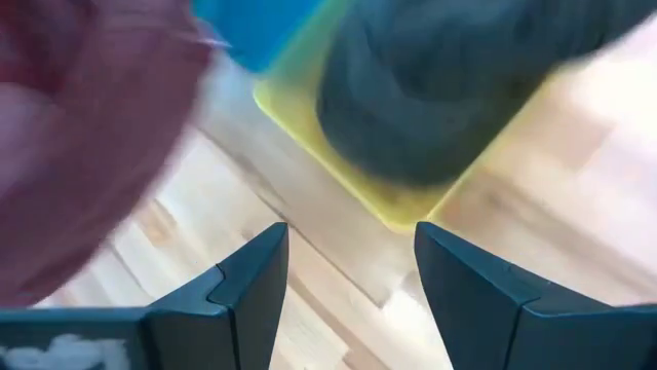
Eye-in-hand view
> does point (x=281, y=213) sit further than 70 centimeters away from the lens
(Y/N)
N.
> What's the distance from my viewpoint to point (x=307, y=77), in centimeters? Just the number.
30.7
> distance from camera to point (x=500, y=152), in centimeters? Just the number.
26.8
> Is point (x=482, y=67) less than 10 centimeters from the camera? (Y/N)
N.
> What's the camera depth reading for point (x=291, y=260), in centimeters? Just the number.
32.1
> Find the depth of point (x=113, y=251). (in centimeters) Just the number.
41.4
